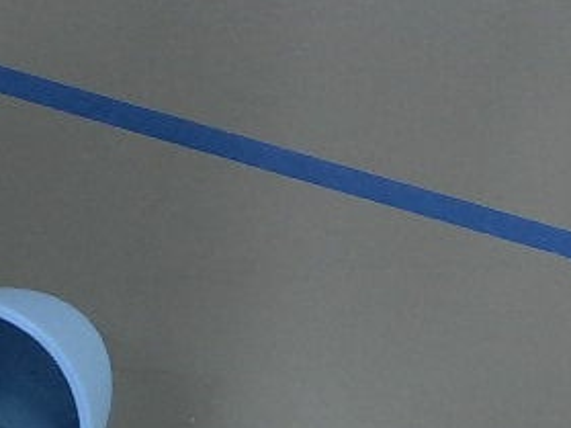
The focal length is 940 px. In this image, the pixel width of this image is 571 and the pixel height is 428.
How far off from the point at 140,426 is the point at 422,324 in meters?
0.115

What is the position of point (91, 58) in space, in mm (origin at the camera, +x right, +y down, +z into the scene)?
(-74, -59, 358)

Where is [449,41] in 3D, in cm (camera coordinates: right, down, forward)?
(6.3, -6.6, 36.2)

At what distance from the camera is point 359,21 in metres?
0.361

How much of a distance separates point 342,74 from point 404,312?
0.094m

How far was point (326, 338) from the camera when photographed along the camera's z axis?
1.194 ft

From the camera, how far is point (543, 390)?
367 millimetres

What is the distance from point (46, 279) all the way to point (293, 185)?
0.331 ft

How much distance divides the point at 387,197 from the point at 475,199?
0.112 ft

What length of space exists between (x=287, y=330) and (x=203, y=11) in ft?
0.415

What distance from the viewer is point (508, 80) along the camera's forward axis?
363 mm

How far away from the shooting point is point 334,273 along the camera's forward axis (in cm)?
36.3

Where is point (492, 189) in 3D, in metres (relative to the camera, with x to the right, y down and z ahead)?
(0.080, -0.010, 0.364)

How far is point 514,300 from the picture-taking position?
36.5 centimetres

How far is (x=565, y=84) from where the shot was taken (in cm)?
36.4

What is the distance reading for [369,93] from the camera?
14.24 inches

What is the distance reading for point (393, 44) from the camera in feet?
1.186

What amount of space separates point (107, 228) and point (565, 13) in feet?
0.640
